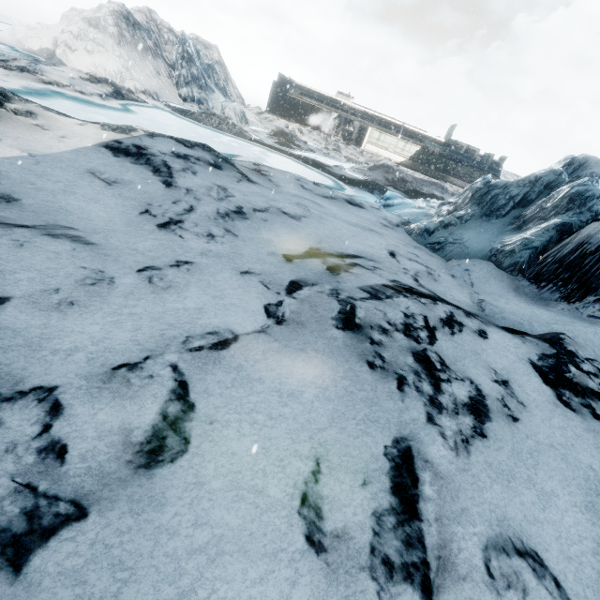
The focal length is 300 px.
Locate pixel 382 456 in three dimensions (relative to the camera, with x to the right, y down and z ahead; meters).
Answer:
(0.91, 1.72, 3.30)

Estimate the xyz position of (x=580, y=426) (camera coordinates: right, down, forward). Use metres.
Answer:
(4.53, 2.03, 4.84)

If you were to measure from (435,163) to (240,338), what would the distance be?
4465 cm

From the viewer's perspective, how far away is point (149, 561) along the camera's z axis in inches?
81.8

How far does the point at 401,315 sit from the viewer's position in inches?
217

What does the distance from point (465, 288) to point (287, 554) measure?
29.4 ft

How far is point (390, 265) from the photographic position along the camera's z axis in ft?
27.8

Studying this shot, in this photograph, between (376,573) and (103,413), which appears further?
(103,413)

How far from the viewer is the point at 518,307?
837 centimetres

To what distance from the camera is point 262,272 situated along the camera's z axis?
5891 mm

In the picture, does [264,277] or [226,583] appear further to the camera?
[264,277]

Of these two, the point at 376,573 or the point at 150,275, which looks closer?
the point at 376,573

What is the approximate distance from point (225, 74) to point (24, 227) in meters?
39.5

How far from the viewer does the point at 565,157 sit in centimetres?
1330

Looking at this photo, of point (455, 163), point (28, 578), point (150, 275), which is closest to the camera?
point (28, 578)

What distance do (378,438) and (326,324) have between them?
1915mm

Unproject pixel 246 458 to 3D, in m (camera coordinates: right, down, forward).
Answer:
(-0.52, 1.53, 2.88)

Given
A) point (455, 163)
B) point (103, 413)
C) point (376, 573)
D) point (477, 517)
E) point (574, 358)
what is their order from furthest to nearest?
point (455, 163), point (574, 358), point (477, 517), point (103, 413), point (376, 573)

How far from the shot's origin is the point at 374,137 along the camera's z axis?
39.9 metres

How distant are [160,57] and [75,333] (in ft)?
112

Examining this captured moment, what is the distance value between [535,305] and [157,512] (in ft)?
33.7

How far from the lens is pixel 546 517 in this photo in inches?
131

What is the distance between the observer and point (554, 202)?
35.2ft
